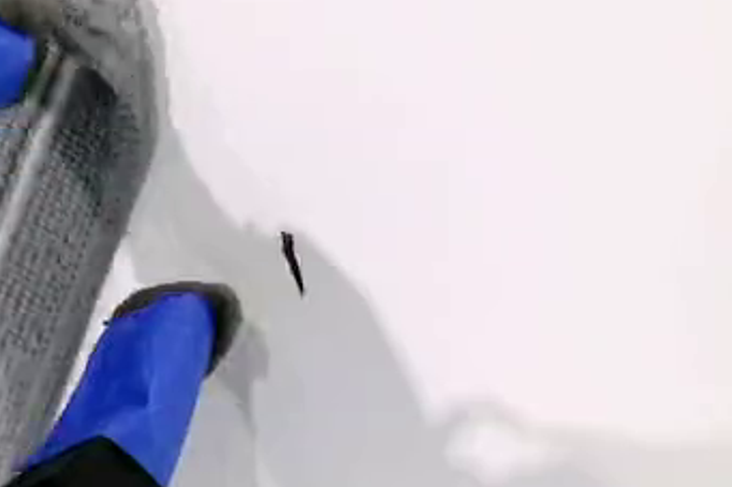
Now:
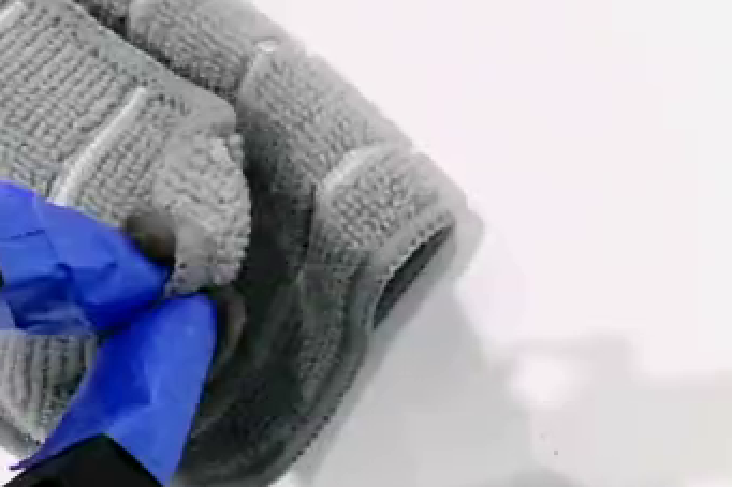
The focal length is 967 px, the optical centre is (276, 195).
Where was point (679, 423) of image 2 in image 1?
out of view
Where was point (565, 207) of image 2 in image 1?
out of view
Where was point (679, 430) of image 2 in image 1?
out of view
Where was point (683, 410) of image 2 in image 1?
out of view
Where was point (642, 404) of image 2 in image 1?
out of view
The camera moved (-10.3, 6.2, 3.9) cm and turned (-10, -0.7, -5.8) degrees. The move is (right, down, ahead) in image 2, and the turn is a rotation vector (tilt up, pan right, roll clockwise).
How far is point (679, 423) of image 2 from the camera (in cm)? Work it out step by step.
In image 1: out of view, so can't triangulate
Depth by eye ≈ 14.9 cm
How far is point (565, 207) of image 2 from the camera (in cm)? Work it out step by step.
In image 1: out of view, so can't triangulate
Depth by eye ≈ 15.1 cm
